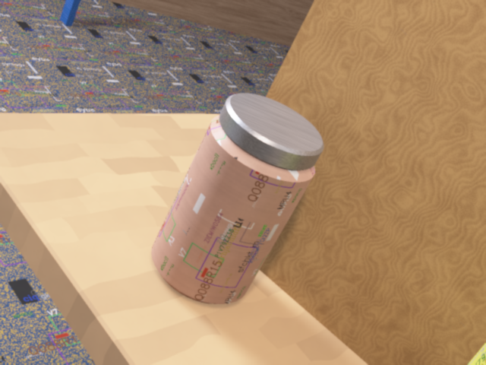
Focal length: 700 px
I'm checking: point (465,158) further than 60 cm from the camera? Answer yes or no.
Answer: no
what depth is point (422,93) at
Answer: about 45.0 cm
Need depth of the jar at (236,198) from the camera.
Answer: about 43.7 cm
